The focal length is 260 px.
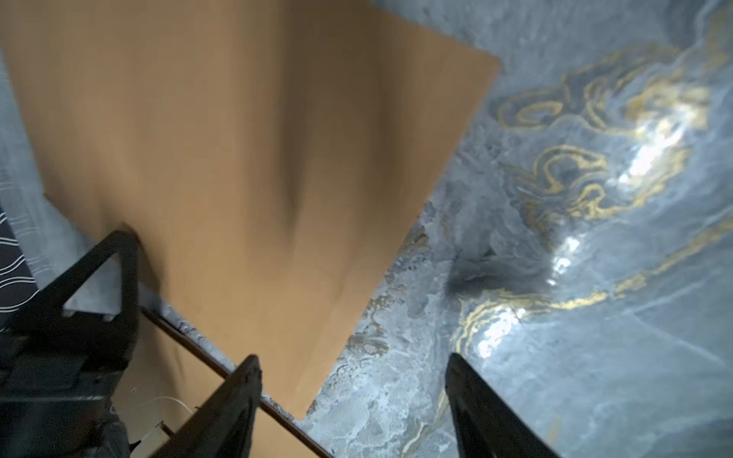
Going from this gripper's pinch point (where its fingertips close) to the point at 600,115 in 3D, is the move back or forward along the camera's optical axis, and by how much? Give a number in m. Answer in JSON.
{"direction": "back", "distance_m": 0.026}

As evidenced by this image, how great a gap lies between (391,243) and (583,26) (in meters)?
0.084

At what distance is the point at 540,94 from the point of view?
0.074 m

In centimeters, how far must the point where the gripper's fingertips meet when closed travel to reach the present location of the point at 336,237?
5.4

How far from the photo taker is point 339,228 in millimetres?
122

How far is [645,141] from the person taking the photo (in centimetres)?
6.8

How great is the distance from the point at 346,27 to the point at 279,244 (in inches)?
3.96

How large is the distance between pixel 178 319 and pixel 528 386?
0.276m

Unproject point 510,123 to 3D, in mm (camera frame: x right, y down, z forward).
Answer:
(48, -29, 79)

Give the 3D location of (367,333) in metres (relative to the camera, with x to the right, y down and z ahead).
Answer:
(0.007, 0.055, 0.138)

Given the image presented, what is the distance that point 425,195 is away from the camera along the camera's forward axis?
3.87 inches

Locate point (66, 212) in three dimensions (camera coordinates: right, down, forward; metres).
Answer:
(-0.303, -0.011, 0.268)

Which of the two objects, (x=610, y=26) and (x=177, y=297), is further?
(x=177, y=297)

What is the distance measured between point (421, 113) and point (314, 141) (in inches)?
1.82

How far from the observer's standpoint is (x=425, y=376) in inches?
5.17

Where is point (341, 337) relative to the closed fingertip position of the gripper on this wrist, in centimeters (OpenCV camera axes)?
(-0.9, 1.1, 5.4)

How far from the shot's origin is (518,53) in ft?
0.238

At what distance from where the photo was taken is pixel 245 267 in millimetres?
164

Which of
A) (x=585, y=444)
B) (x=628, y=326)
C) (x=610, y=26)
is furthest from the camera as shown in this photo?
(x=585, y=444)

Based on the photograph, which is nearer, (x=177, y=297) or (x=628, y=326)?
(x=628, y=326)

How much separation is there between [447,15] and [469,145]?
3.6cm

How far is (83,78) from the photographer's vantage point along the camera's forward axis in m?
0.165

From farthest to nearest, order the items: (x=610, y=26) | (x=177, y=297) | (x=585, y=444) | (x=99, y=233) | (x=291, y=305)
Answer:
(x=99, y=233), (x=177, y=297), (x=291, y=305), (x=585, y=444), (x=610, y=26)

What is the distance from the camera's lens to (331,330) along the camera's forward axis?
0.493ft

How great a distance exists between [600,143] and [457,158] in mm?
38

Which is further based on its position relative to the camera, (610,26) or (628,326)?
(628,326)

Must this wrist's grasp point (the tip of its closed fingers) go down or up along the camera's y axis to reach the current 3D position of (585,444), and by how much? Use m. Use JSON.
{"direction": "down", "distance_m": 0.034}
